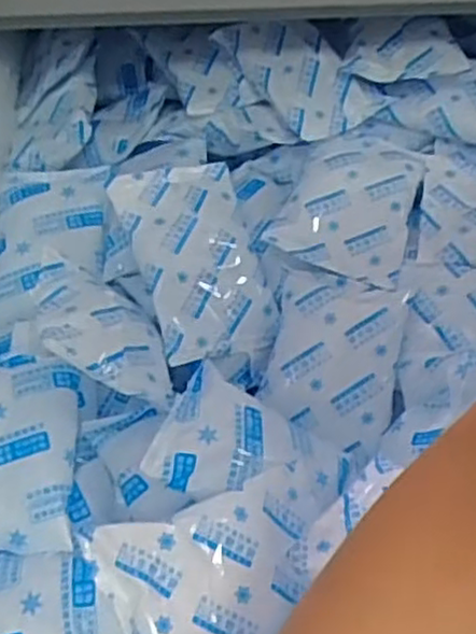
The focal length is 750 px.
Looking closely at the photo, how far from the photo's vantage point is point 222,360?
55.9 cm

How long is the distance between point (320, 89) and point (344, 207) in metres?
0.116

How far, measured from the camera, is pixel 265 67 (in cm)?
65.3

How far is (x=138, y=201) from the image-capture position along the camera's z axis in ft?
1.908

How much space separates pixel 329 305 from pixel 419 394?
0.092 meters

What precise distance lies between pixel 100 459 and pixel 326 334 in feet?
0.605

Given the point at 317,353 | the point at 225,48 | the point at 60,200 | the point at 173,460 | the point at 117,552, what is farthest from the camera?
the point at 225,48

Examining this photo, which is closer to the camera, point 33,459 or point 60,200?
point 33,459

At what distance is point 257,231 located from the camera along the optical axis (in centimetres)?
61.7

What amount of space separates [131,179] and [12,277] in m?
0.123

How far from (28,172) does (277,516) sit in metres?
0.385

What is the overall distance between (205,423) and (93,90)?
382 mm

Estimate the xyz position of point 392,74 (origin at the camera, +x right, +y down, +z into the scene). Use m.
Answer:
(0.131, -0.205, 0.650)

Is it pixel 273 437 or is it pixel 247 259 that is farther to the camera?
pixel 247 259

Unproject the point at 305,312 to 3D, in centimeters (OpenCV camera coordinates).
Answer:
(4.9, -0.3, 55.4)

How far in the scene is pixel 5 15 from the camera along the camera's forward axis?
0.577 metres

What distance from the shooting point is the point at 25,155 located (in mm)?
661

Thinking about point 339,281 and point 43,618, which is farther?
point 339,281

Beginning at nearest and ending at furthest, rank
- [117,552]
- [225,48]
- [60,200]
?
[117,552] < [60,200] < [225,48]

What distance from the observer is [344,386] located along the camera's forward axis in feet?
1.768

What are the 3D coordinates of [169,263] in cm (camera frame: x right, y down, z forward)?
(-5.0, -3.9, 55.2)

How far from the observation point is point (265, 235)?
1.936ft

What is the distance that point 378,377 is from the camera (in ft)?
1.767
